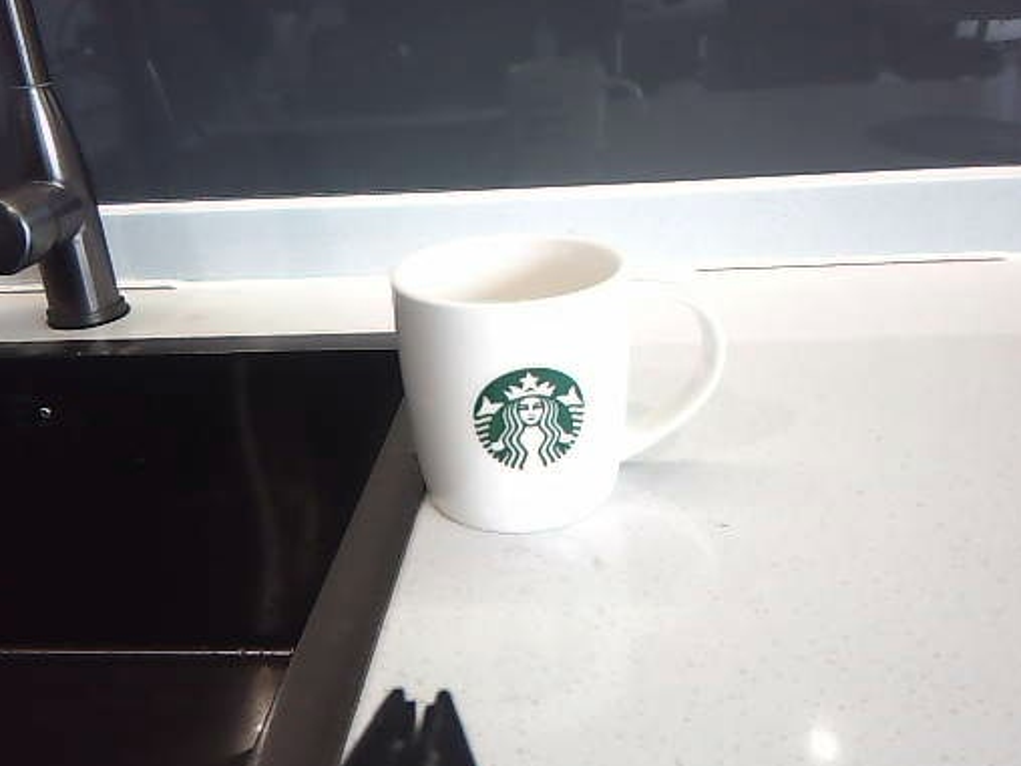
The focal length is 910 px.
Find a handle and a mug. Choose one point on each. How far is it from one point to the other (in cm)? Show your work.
Handle: at (644, 433), depth ≈ 37.4 cm
Mug: at (509, 322), depth ≈ 29.0 cm
Gap in the image plane ≈ 6.8 cm
Depth gap = 37.4 − 29.0 = 8.4 cm
Total distance = √(gap in the image plane² + depth gap²) = √(6.8² + 8.4²) = 10.8 cm
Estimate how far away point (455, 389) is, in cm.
30.9
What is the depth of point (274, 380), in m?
0.473
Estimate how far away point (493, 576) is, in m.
0.307
